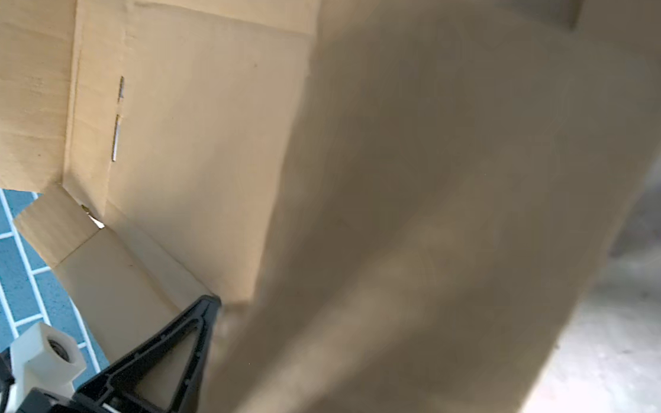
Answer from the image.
1. Is the surface at 82,148 less than 760 mm out from the lens? Answer yes or no.
Yes
2. Distance of the surface at 201,32 from the lens?
Depth: 215 mm.
3. Say the depth of the surface at 606,259.
It's roughly 106 mm from the lens.
4. In this picture, how far from the camera is the surface at 63,131?
360 mm.
5. Which lies at the greater depth: the surface at 111,26 or the surface at 210,346?
I think the surface at 111,26.
6. From the surface at 606,259, how far is the surface at 44,319?
Roughly 717 mm.
7. Tell me the distance between the camera and the surface at 44,319.
585 mm from the camera.
